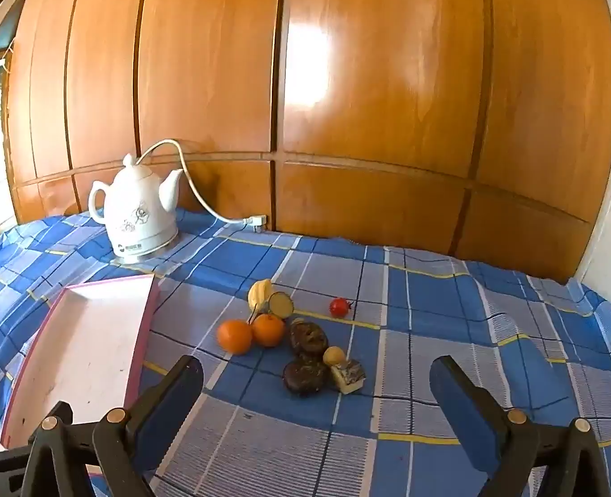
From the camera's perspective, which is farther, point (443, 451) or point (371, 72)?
point (371, 72)

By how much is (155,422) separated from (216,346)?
0.256m

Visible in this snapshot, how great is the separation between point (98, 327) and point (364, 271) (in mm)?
432

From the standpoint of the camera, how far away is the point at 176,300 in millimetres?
369

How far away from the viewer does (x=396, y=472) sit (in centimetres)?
17.2

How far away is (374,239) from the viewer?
1.844 ft

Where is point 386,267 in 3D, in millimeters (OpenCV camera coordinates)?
(141, 32, 468)

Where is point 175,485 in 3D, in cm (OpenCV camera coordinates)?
(-11.4, 19.5, 14.8)

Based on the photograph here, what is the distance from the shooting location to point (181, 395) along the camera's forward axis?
3.18 inches

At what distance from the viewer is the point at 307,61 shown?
1.400 feet

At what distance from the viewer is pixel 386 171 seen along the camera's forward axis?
49.4 centimetres

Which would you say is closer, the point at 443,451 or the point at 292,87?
the point at 443,451

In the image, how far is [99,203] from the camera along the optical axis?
2.331ft

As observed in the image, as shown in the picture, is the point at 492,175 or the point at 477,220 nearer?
the point at 492,175

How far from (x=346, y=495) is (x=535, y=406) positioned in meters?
0.254

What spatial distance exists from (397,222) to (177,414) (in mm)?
524

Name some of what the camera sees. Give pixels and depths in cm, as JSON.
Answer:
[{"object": "wood-panelled wall", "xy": [367, 96], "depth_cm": 43.6}, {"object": "small red fruit", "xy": [338, 307], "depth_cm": 35.6}]

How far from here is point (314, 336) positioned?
0.290 metres
